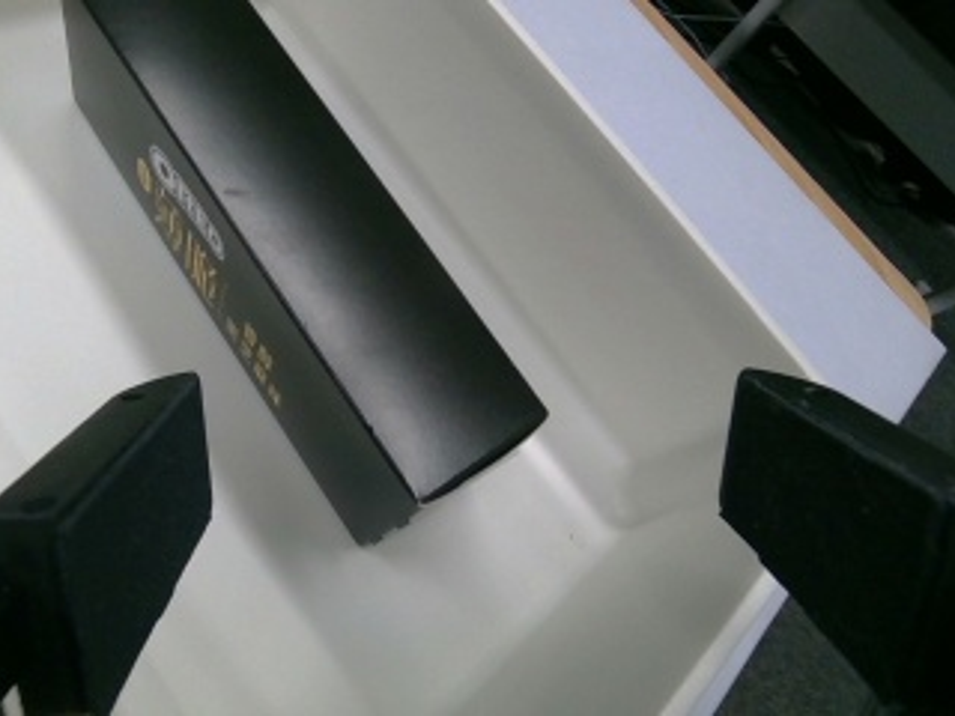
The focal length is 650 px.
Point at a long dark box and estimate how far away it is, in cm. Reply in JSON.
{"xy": [401, 398], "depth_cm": 16.3}
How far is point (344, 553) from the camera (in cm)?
19.9
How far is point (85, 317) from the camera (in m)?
0.200
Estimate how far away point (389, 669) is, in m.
0.190
